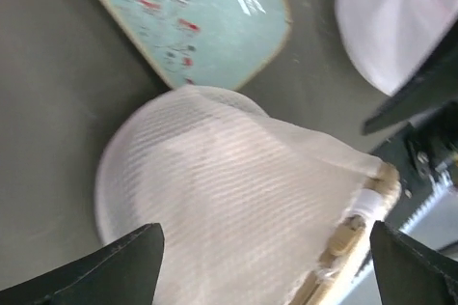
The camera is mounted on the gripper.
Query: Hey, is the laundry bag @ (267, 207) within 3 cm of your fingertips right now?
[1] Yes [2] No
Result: 2
